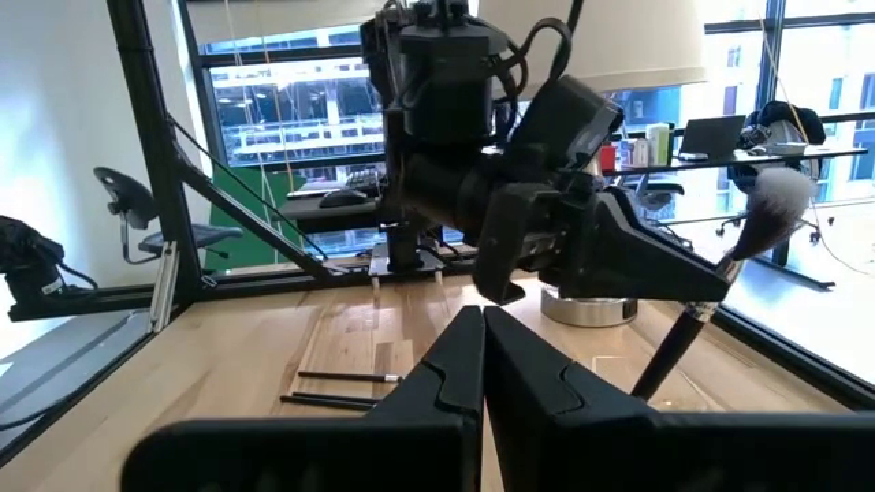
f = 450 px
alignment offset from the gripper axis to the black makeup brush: right 0.132 m / up 0.011 m
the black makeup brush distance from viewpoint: 0.187 m
